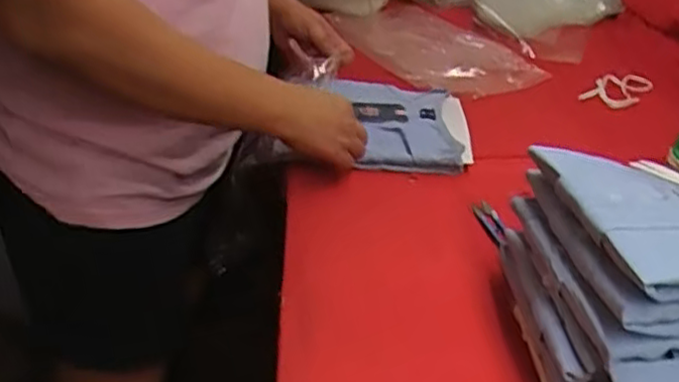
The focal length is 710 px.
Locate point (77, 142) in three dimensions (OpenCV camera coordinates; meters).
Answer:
(-0.287, -0.053, 0.812)

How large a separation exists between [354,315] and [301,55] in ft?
1.441

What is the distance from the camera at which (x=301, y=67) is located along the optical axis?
3.458ft

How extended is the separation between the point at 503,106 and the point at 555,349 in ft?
1.950

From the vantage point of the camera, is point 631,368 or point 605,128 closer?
point 631,368

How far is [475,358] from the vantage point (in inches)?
29.66

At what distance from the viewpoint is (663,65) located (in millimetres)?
1181

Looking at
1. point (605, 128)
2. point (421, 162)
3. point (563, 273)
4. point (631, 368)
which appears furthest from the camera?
point (605, 128)

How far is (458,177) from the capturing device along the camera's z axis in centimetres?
90.6

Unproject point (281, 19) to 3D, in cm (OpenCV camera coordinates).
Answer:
(-8.1, -24.6, 103.8)

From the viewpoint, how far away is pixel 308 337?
0.700 metres

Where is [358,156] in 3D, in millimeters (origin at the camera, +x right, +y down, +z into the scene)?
(25, -43, 888)

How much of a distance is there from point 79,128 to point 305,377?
412mm

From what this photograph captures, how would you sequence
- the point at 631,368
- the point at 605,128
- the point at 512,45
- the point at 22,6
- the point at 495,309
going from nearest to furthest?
the point at 631,368 → the point at 22,6 → the point at 495,309 → the point at 605,128 → the point at 512,45

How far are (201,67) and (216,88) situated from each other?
4.2 cm

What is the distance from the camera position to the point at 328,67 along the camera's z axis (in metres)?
1.037

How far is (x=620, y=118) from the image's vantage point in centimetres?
110.7

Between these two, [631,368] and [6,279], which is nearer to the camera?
[631,368]

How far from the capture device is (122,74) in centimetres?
69.6

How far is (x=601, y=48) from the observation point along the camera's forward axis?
1.310 meters

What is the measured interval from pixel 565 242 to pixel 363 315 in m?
0.246

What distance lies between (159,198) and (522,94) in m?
0.609

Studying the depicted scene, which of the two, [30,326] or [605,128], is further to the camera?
[30,326]
